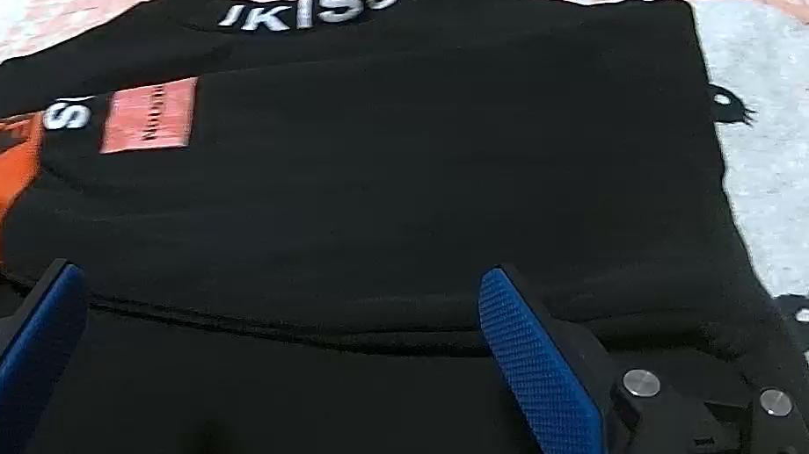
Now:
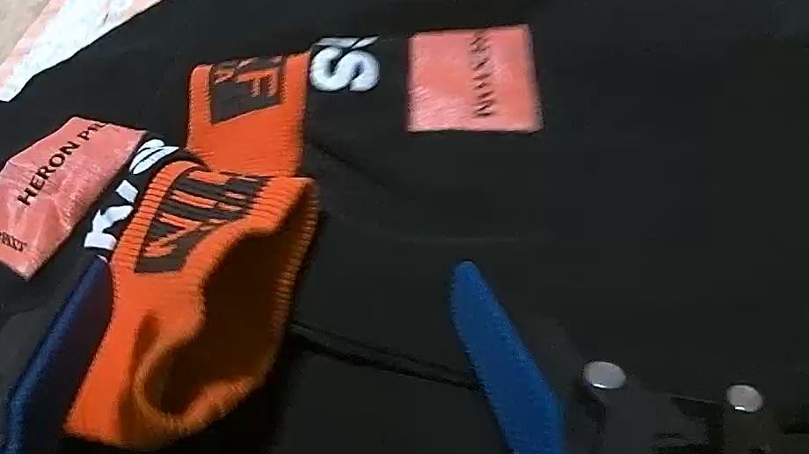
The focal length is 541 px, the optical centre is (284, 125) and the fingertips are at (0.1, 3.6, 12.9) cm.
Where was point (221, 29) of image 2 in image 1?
[6, 96]
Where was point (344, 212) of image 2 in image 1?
[57, 207]
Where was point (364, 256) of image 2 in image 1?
[68, 233]
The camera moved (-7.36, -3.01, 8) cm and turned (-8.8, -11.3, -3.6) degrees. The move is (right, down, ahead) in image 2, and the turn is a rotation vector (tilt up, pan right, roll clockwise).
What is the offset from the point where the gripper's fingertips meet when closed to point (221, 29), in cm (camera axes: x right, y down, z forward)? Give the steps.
Same point in image 1: (6, 96)
Lens distortion: too large to triangulate
Estimated depth ≈ 22.1 cm
Right of the camera = (x - centre x) × depth / focal length = (221 - 284) × 22.1 / 541 = -2.6 cm
Down from the camera = (y - centre y) × depth / focal length = (29 - 125) × 22.1 / 541 = -3.9 cm
From the fingertips = (right, down, depth) - fingertips = (-2.6, -3.9, 22.1) - (0.1, 3.6, 12.9) = (-2.7, -7.5, 9.2) cm
Would the fingertips close on that exact spot? no
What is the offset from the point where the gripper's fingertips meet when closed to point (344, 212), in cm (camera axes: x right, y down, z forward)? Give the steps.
Same point in image 1: (57, 207)
Lens distortion: too large to triangulate
Estimated depth ≈ 15.0 cm
Right of the camera = (x - centre x) × depth / focal length = (344 - 284) × 15.0 / 541 = 1.7 cm
Down from the camera = (y - centre y) × depth / focal length = (212 - 125) × 15.0 / 541 = 2.4 cm
From the fingertips = (right, down, depth) - fingertips = (1.7, 2.4, 15.0) - (0.1, 3.6, 12.9) = (1.6, -1.2, 2.1) cm
Would the fingertips close on that exact spot? no
